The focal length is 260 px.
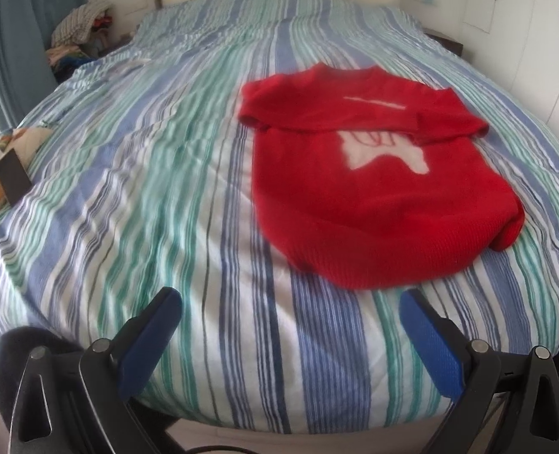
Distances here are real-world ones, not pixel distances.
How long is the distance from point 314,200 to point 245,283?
10.8 centimetres

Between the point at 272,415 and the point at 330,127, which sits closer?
the point at 272,415

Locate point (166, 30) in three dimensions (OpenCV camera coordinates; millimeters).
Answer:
(-655, -1096, 1052)

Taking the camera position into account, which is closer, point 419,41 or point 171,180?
point 171,180

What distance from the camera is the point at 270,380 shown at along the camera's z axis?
0.557 feet

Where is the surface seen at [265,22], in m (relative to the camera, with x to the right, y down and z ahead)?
(-0.080, -1.005, 0.991)

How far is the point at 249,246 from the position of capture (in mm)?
236

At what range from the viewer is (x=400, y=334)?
17.7 centimetres

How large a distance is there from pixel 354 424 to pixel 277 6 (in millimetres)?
1634

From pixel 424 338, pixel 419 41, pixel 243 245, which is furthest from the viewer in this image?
pixel 419 41

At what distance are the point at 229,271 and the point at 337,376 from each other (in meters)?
0.124

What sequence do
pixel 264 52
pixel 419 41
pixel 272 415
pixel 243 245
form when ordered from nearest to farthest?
pixel 272 415 → pixel 243 245 → pixel 264 52 → pixel 419 41

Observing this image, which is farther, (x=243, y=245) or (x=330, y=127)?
(x=330, y=127)

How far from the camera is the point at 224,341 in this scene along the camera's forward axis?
0.182 metres

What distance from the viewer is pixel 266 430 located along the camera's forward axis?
0.559 ft

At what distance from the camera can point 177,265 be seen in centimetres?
22.5

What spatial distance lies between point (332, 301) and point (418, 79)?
21.94 inches

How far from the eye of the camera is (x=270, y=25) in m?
0.937

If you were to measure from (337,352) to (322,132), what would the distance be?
10.91 inches

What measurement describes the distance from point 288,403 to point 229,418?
54 millimetres

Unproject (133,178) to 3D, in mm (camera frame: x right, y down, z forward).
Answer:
(-196, -62, 303)

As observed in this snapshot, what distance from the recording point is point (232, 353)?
0.584 ft

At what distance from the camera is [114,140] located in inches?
14.52
